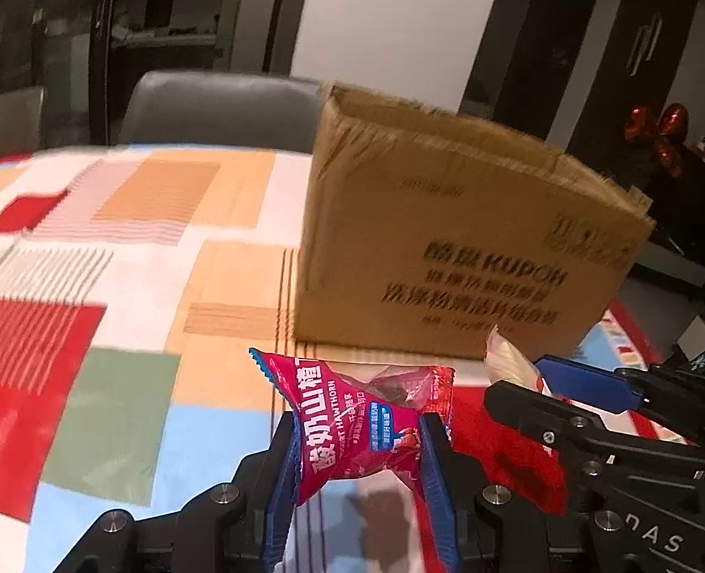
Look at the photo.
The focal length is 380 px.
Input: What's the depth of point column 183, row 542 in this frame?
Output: Roughly 5.7 centimetres.
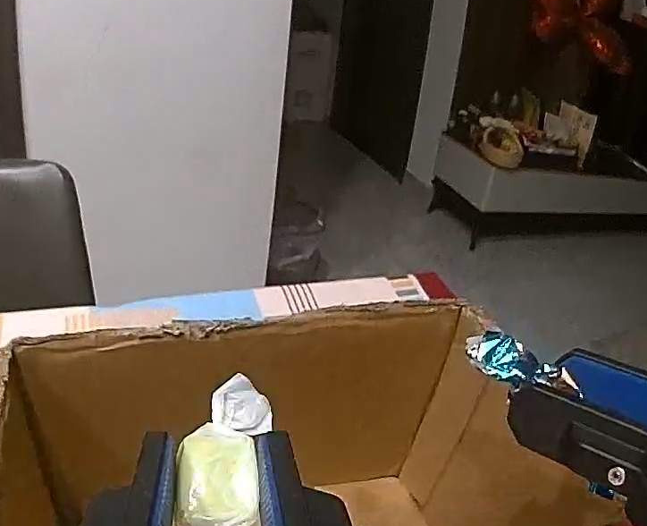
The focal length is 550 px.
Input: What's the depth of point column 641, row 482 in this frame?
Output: Roughly 10.4 centimetres.
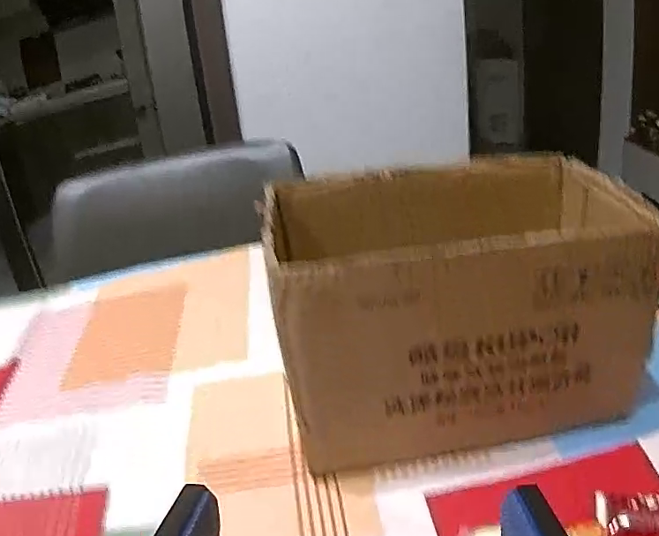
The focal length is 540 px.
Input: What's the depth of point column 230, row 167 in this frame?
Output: Roughly 70.9 centimetres.
